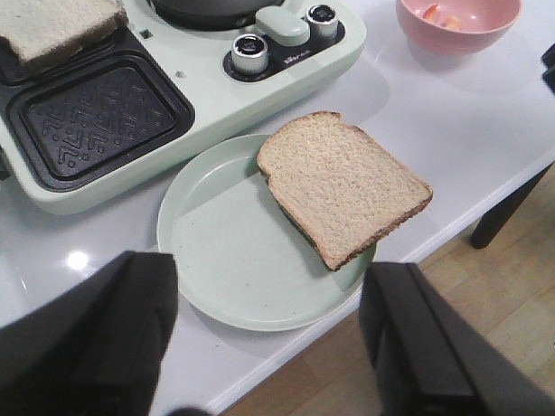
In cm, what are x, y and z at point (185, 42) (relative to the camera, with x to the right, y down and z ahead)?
(-8.8, -15.9, 42.1)

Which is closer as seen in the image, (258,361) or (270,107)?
(258,361)

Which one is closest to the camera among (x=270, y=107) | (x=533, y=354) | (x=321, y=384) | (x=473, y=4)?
(x=270, y=107)

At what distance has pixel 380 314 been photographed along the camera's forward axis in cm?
9.8

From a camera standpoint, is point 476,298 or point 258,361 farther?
point 476,298

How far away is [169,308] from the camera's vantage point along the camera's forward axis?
10.8 cm

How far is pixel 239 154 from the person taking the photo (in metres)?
0.418

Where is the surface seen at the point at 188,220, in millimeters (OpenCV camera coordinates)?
(-78, 11, 387)

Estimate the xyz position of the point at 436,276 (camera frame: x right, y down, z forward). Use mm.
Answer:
(447, 191, 1268)

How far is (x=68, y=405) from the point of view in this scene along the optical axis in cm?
7.6

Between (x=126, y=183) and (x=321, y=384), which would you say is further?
(x=321, y=384)

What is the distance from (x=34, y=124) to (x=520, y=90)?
486 millimetres

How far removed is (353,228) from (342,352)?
82.9 cm

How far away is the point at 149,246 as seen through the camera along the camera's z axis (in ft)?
1.249

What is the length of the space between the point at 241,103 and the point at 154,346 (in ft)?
1.043

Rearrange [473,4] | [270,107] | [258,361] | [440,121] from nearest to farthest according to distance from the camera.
1. [258,361]
2. [270,107]
3. [440,121]
4. [473,4]

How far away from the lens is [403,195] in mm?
366

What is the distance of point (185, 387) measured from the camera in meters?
0.326

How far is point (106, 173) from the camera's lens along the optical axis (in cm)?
34.7

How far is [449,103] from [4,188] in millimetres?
447

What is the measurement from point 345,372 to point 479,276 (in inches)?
19.23

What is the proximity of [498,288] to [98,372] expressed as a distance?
135.7cm

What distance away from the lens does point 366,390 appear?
1.071 meters
